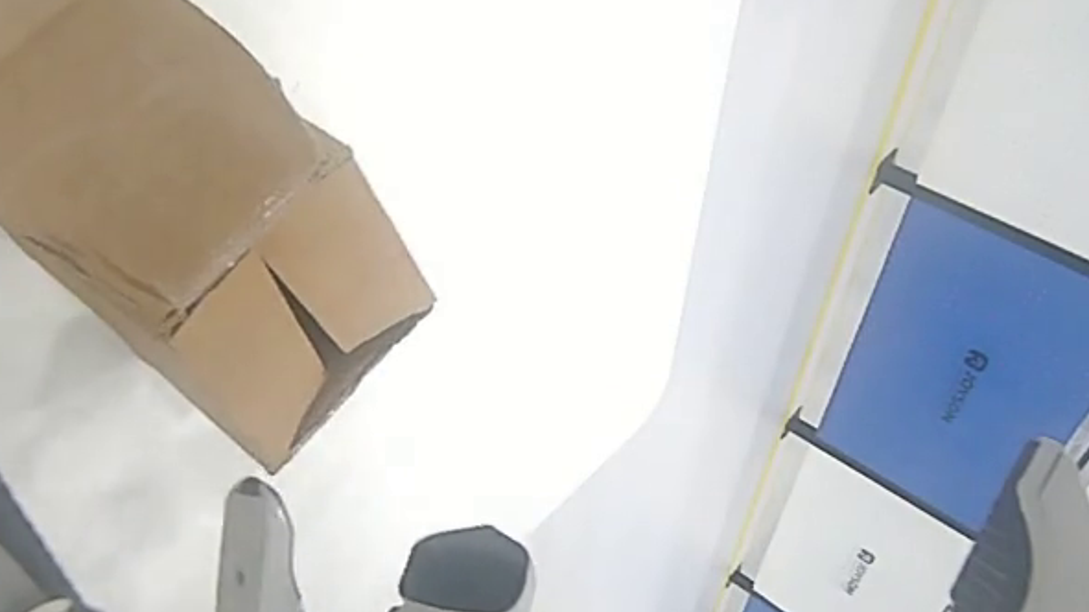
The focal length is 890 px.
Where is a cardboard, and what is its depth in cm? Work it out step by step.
Location: (96, 113)
Edges: (57, 277), (255, 60)
Span in pixels = sqrt((255 - 57)^2 + (277 - 60)^2) = 294 px
True span: about 7.9 cm
Distance from the camera = focal length * true span / span in pixels = 890 * 7.9 / 294 = 23.9 cm
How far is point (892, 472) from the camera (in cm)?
400.5
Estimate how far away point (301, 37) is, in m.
0.309
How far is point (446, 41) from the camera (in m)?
0.366
